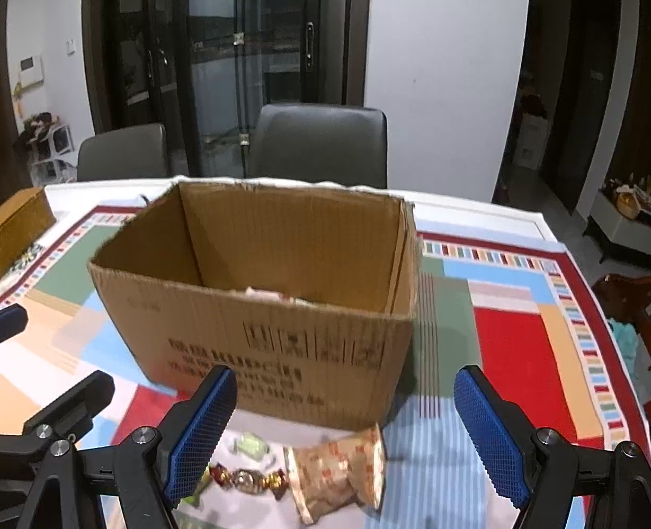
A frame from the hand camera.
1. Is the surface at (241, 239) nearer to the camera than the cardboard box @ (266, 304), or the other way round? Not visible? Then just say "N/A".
the cardboard box @ (266, 304)
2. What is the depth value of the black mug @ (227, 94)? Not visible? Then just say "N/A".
N/A
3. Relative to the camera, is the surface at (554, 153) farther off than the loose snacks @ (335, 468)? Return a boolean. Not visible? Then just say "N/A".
true
